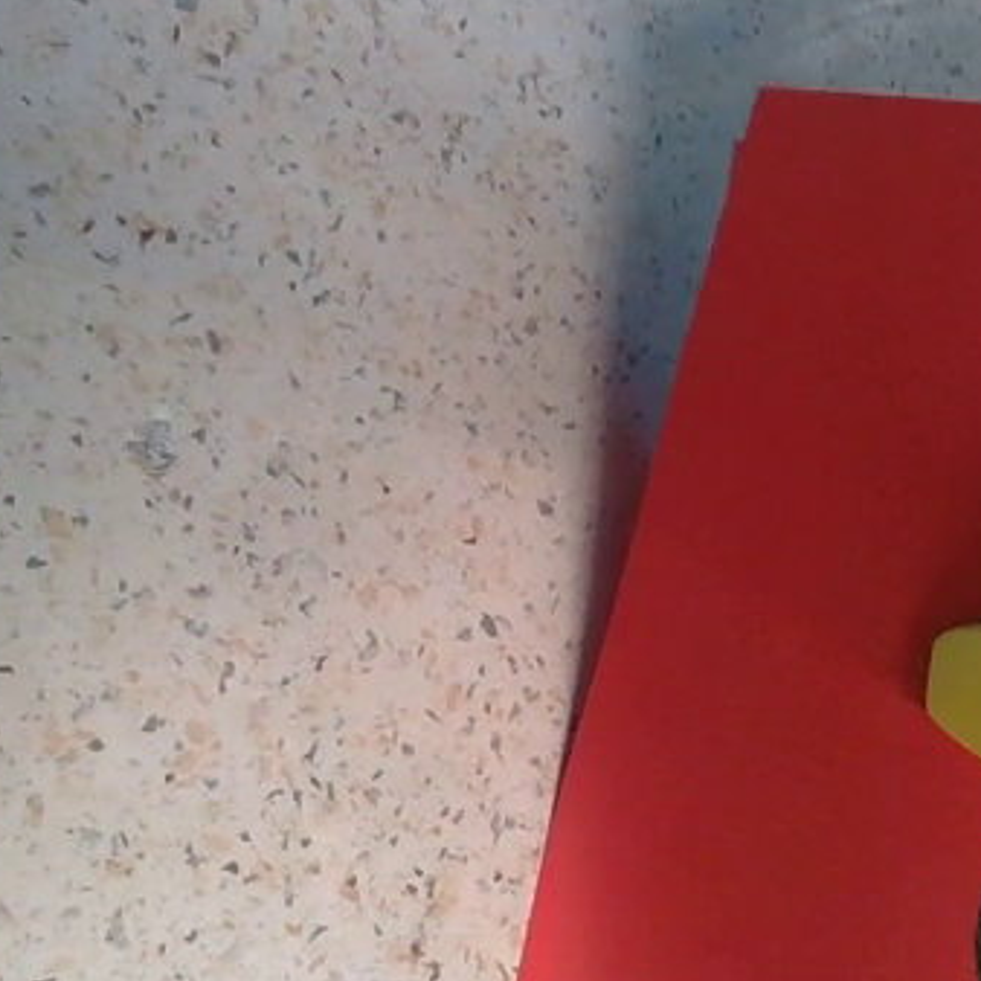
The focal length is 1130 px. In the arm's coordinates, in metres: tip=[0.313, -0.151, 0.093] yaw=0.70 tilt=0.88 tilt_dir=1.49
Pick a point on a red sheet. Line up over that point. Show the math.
Red sheet: pixel (886, 651)
Going straight down, the gripper lands at: (53, 765)
Offset right in the image ≈ 0.124 m
Offset up in the image ≈ 0.014 m
Image right, in the arm's axes = (cos(yaw), sin(yaw)) = (cos(0.70), sin(0.70)) = (0.765, 0.644)
Image up, in the arm's axes = (-sin(yaw), cos(yaw)) = (-0.644, 0.765)
Move = offset right · image right + offset up · image up = 0.124 · (0.765, 0.644) + 0.014 · (-0.644, 0.765) = (0.086, 0.091) m
New position = tip + move = (0.313, -0.151) + (0.086, 0.091) = (0.399, -0.060) m
Distance to move = √(0.086² + 0.091²) = 0.125 m
Lined up to begin with (within 0.02 m)? 0.125 ≥ 0.02, so no
